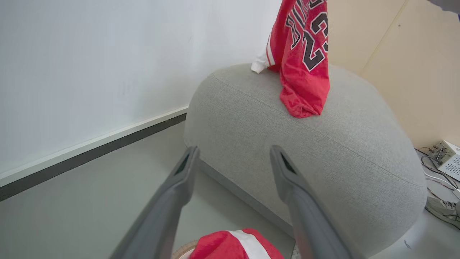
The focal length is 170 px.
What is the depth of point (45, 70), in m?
0.32
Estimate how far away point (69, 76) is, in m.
0.36
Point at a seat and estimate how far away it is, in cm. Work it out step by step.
Position in the image: (323, 154)
Opposite edges: (210, 75), (416, 220)
Apparent size = √((416 - 210)² + (220 - 75)²) = 252 px
Actual size ≈ 50.9 cm
Distance from the camera = focal length × actual size / apparent size = 170 × 50.9 / 252 = 34.3 cm
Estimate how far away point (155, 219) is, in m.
0.06
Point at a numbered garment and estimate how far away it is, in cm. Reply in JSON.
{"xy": [305, 65], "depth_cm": 33.8}
